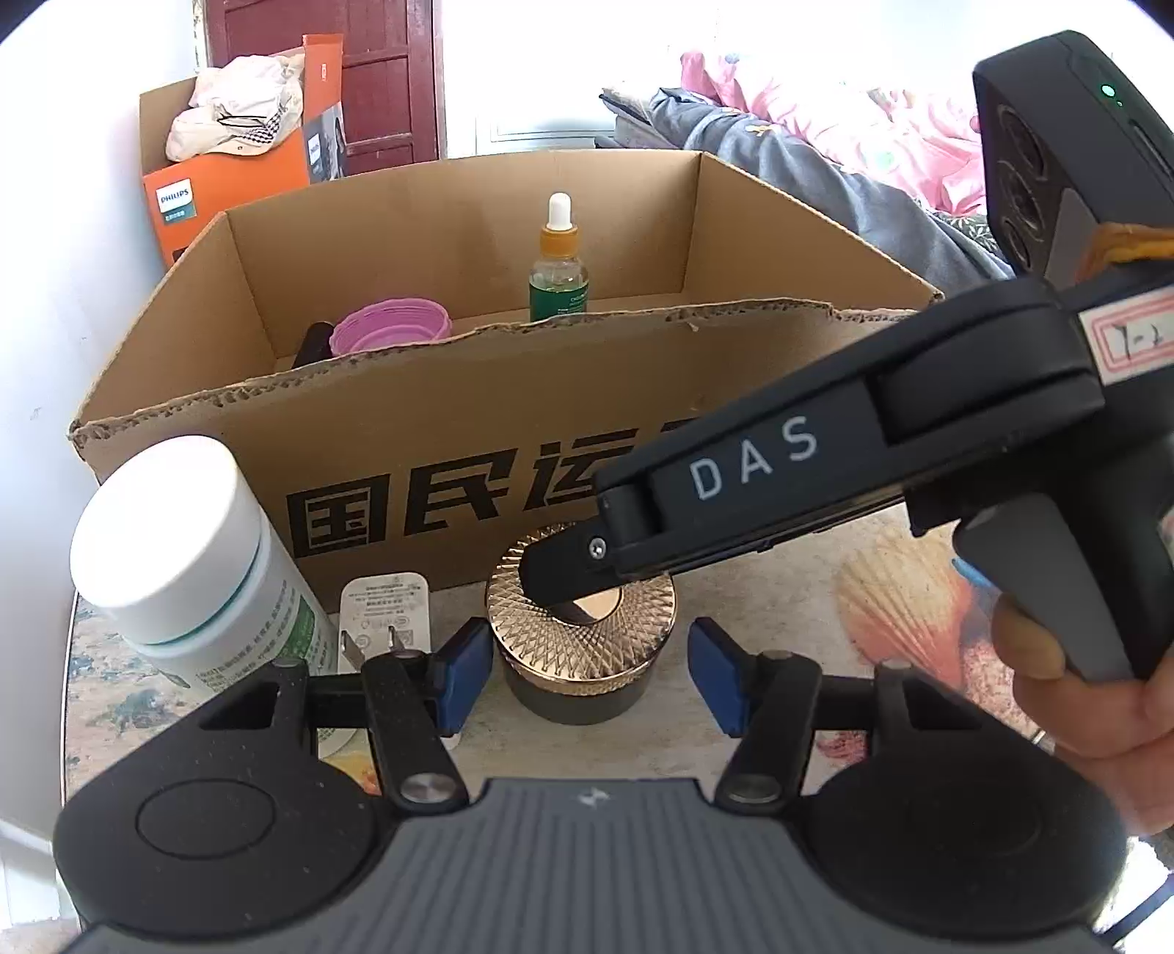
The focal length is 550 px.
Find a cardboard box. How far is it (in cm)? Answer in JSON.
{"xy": [417, 459], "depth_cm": 15.2}
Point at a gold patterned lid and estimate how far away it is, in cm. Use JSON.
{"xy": [593, 643], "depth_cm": 14.3}
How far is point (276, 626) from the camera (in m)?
0.11
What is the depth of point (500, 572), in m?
0.16
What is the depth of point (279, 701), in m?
0.08
